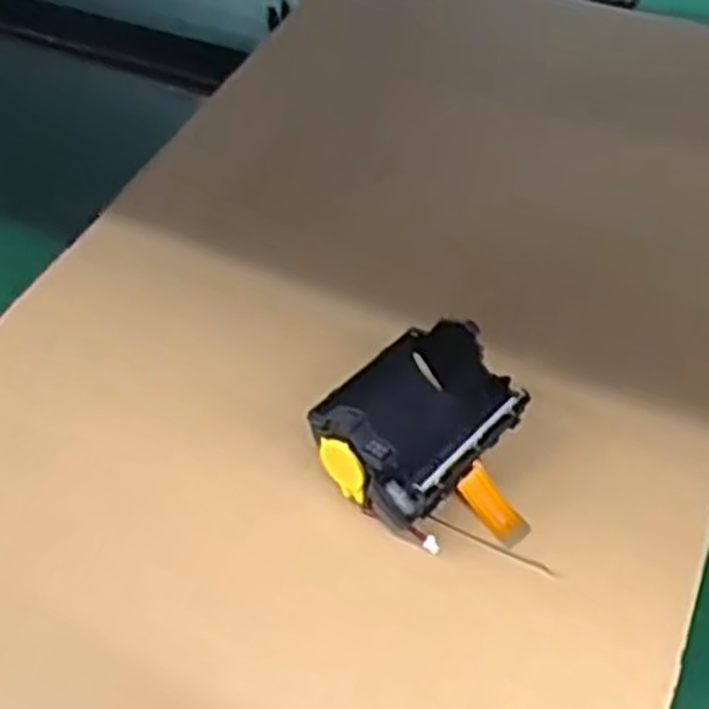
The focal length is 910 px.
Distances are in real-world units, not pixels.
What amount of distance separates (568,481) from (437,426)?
0.05 meters

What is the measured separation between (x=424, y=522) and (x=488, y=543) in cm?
2.3

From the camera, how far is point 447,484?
1.048 feet

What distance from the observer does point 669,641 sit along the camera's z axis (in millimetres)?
313

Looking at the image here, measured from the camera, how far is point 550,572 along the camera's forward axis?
1.078 ft

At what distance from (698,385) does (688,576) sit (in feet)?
0.28

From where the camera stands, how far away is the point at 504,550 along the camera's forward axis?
0.33 metres

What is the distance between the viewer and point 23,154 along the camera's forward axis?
2.729 ft

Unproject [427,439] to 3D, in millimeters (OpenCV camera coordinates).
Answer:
(27, 31, 349)

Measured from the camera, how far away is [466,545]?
0.33 metres

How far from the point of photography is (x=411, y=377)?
0.36m

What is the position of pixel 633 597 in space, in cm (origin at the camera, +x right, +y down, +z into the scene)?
(9.3, 8.1, 32.2)

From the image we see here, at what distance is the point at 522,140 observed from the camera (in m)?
0.49

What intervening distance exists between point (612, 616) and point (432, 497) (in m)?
0.07

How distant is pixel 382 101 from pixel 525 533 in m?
0.26

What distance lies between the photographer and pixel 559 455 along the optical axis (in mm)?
356

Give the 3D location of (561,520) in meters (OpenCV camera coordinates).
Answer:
(0.074, 0.059, 0.341)
